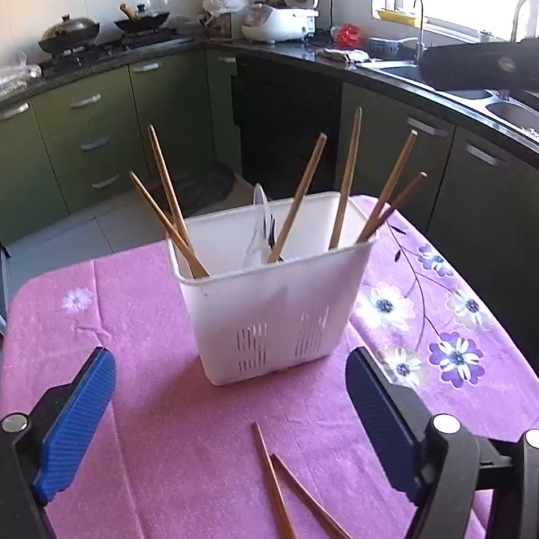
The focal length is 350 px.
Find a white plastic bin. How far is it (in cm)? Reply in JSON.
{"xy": [282, 315], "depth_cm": 26.0}
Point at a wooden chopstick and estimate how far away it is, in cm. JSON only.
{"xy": [291, 217], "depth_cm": 23.2}
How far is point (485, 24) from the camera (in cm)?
86.7
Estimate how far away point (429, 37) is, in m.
1.033
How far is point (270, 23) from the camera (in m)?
1.199
